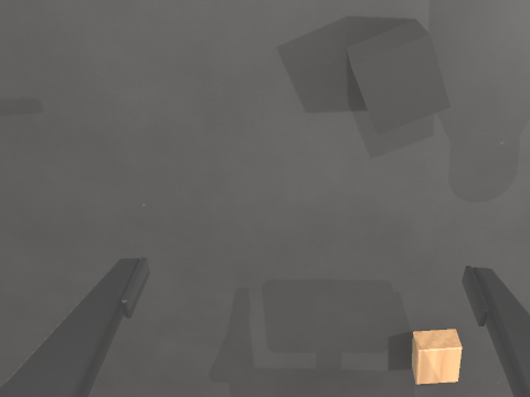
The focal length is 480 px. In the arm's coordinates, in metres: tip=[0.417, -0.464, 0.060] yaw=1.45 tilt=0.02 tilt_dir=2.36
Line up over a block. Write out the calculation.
Block: pixel (436, 356)
Spot straight below the gripper: (306, 92)
Gap right in the picture ≈ 0.082 m
Gap up in the picture ≈ -0.155 m
Picture right, in the arm's axes = (cos(yaw), sin(yaw)) = (cos(1.45), sin(1.45)) = (0.121, 0.993)
Picture up, in the arm's axes = (-sin(yaw), cos(yaw)) = (-0.993, 0.121)
Move = gap right * picture right + gap up * picture up = 0.082 * (0.121, 0.993) + (-0.155) * (-0.993, 0.121) = (0.164, 0.063) m
Target = tip + move = (0.417, -0.464) + (0.164, 0.063) = (0.581, -0.401) m
Length of the move = sqrt(0.164^2 + 0.063^2) = 0.176 m
Lined up to begin with (within 0.02 m)? 0.176 >= 0.02, so no
